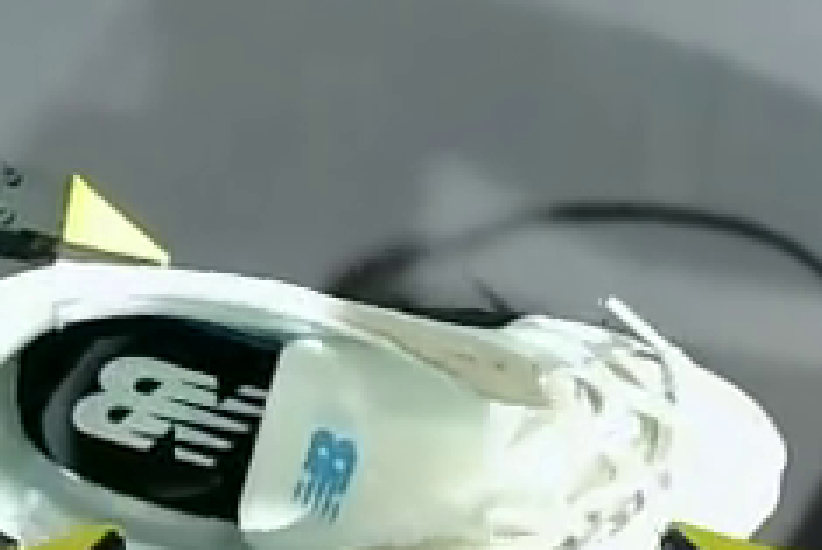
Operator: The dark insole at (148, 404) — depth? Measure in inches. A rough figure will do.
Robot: 8 in
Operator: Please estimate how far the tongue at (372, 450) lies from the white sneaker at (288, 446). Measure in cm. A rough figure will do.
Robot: 2 cm
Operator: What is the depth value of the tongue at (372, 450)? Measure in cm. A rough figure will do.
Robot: 18 cm
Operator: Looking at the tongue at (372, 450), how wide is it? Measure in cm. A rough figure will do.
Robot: 6 cm
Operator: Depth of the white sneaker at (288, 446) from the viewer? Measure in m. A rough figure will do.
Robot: 0.18 m
